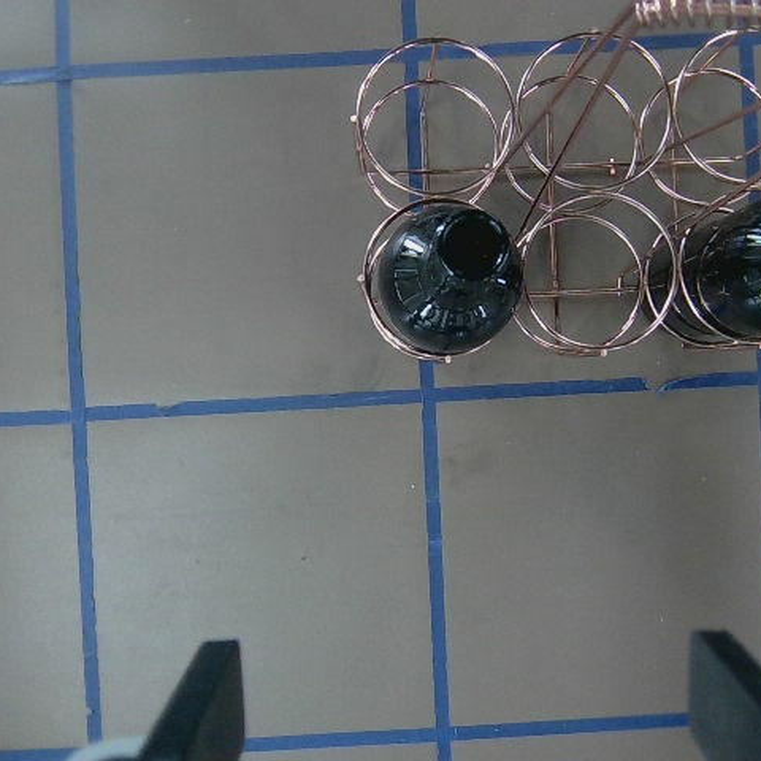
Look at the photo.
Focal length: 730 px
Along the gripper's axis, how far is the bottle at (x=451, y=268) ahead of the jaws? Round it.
0.11 m
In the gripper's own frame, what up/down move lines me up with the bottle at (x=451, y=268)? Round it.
0.09 m up
